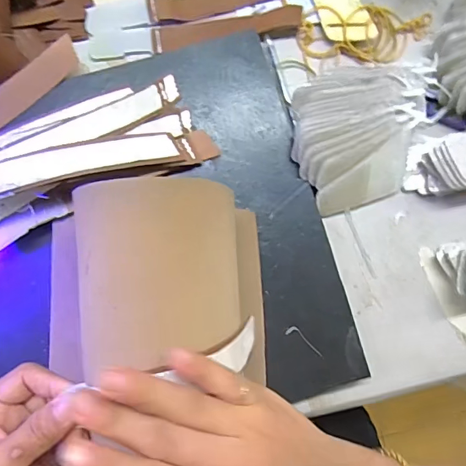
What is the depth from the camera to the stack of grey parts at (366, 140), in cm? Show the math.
Opposite edges: (355, 65), (354, 210)
Real size across the view ≈ 12.0 cm
Size in pixels = √((355 - 354)² + (210 - 65)²) = 145 px
Focal length ≈ 440 px
Depth = focal length · real size / size in pixels = 440 · 12.0 / 145 = 36.4 cm
